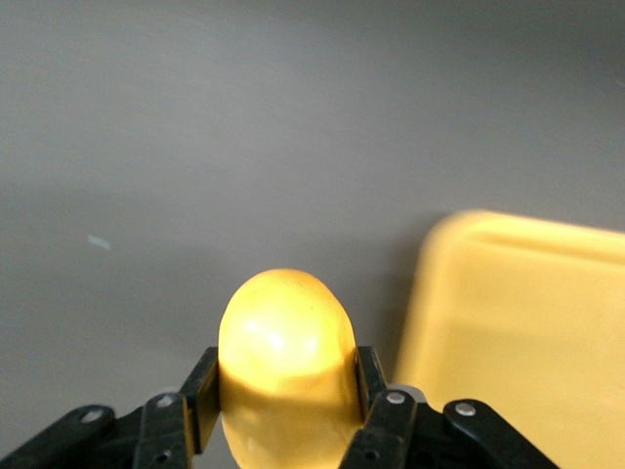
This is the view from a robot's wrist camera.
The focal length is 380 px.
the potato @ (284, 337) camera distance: 0.139m
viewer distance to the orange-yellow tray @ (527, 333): 0.290m
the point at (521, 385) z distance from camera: 0.298m
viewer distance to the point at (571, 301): 0.284m
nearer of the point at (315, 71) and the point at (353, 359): The point at (353, 359)
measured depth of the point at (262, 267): 0.300m
